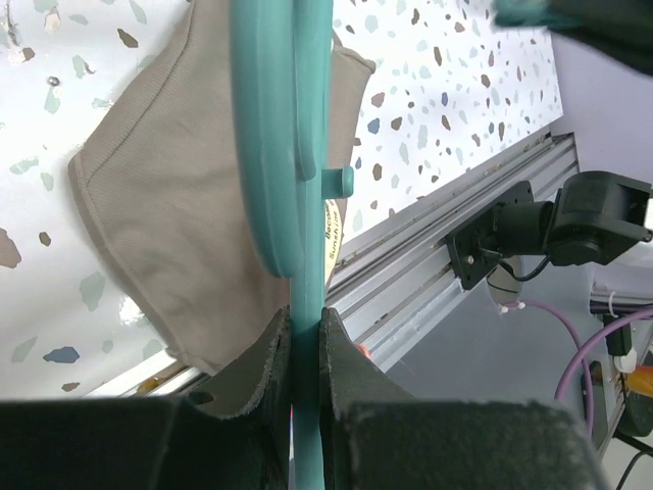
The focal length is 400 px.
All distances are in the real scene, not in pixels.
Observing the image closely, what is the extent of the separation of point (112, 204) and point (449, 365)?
1.186 feet

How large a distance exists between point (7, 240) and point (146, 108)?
0.104 metres

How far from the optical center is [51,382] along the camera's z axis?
211 millimetres

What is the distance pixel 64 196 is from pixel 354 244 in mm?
217

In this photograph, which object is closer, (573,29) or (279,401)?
(279,401)

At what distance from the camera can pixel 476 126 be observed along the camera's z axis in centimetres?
47.9

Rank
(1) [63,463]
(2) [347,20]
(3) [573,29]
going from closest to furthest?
(1) [63,463], (3) [573,29], (2) [347,20]

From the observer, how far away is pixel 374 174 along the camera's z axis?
1.204 feet

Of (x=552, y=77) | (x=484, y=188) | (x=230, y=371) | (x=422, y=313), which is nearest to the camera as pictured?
(x=230, y=371)

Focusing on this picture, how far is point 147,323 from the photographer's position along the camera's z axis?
0.794 feet

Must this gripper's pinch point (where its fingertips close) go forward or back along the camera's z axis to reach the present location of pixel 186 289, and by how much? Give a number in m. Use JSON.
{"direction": "forward", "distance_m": 0.109}

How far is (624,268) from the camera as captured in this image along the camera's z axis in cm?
67.4

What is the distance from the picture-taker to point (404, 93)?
393mm

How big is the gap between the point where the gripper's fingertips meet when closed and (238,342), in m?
0.153

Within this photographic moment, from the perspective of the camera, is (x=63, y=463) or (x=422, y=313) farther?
(x=422, y=313)

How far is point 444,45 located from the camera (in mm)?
437

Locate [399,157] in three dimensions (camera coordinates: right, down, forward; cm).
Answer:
(6.5, -8.9, 38.9)

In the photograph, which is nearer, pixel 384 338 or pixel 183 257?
pixel 183 257

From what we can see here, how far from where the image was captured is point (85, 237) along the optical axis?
0.221 meters

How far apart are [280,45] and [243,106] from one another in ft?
0.041

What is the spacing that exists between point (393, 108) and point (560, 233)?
0.208m

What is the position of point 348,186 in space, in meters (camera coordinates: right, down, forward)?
(0.005, -0.019, 0.125)

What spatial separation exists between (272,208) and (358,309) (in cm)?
27.8

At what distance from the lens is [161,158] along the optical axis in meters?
0.247

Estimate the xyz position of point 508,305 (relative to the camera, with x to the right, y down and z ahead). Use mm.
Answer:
(227, 74, 511)

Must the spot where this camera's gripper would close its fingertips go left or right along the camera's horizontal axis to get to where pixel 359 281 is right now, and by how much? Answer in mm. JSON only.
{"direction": "right", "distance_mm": 32}

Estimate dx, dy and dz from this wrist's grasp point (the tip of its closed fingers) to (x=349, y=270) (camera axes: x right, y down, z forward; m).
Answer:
(0.023, -0.005, 0.202)
